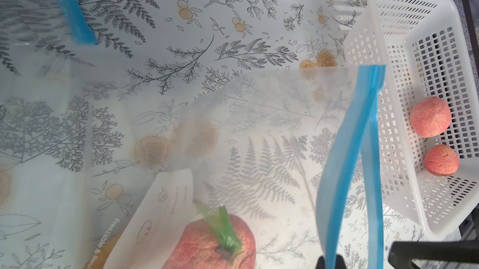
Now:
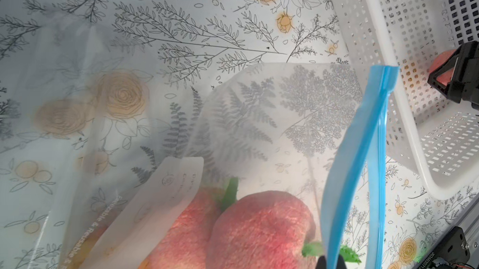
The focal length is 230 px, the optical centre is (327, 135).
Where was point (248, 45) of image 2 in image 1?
[292, 108]
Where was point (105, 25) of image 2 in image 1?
[197, 83]
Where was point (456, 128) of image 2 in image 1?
[437, 191]
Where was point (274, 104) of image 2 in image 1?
[305, 156]
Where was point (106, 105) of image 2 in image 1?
[185, 144]
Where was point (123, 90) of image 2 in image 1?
[199, 134]
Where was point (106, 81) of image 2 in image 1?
[189, 125]
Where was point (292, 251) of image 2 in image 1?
out of view
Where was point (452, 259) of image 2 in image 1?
out of view
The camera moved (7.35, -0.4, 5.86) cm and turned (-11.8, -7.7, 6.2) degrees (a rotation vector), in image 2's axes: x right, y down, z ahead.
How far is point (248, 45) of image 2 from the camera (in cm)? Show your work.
In image 1: (292, 108)
Lens distortion: small, but non-square pixels can throw off triangulation
Depth ≈ 25.1 cm
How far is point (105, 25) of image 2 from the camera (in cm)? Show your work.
In image 1: (197, 83)
Lens distortion: small, but non-square pixels can throw off triangulation
Depth ≈ 19.5 cm
